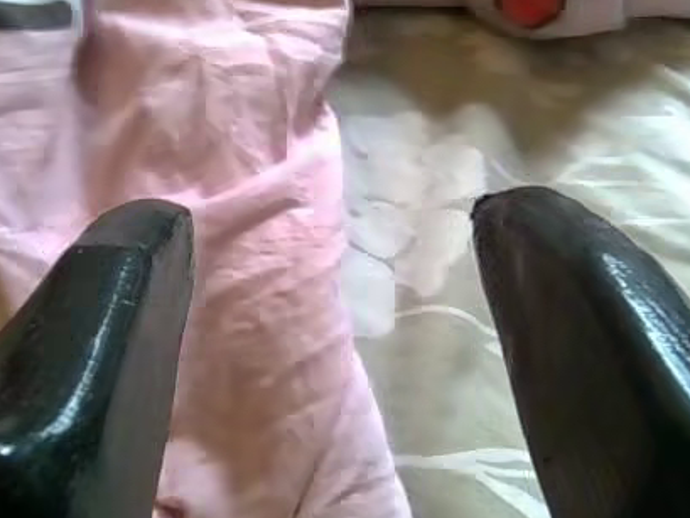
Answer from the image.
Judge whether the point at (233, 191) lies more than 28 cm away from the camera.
Nope

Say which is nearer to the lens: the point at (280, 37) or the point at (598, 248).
point at (598, 248)

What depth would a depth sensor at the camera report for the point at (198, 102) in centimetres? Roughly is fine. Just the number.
20

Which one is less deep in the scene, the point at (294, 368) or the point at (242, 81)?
point at (294, 368)

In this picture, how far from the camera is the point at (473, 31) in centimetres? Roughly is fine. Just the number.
32

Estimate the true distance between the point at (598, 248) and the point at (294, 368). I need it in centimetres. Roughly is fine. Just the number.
11

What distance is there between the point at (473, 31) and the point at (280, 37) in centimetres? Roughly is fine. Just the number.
13

